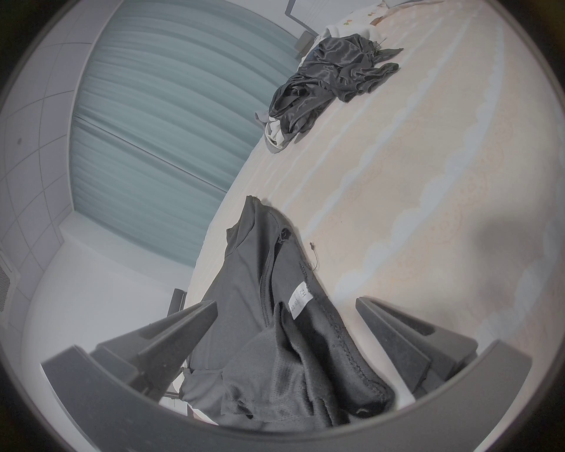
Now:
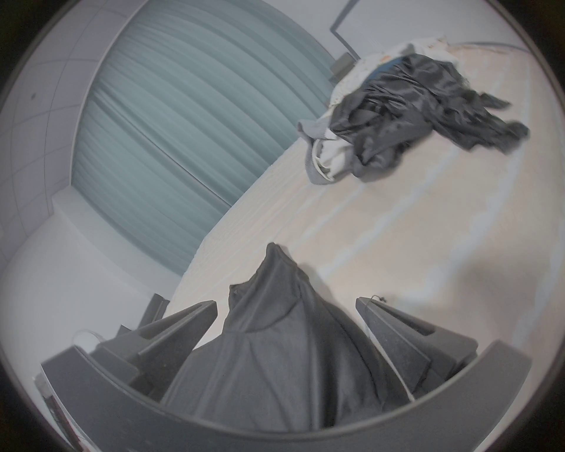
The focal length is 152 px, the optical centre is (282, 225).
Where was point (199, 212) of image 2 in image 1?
[199, 204]
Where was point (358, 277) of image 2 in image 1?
[282, 192]
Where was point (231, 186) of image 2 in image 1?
[223, 174]
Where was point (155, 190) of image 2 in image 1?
[156, 193]
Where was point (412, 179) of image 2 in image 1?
[314, 133]
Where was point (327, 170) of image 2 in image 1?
[276, 142]
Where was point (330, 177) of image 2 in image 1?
[279, 146]
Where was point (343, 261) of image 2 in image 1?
[278, 188]
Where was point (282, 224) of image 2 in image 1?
[256, 185]
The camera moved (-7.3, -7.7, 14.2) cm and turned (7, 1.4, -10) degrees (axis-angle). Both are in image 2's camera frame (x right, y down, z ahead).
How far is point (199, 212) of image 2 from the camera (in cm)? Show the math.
Same point in image 1: (199, 204)
Lens distortion: too large to triangulate
Depth by eye ≈ 155.4 cm
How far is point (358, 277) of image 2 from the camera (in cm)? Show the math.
Same point in image 1: (282, 192)
Lens distortion: too large to triangulate
Depth by eye ≈ 13.4 cm
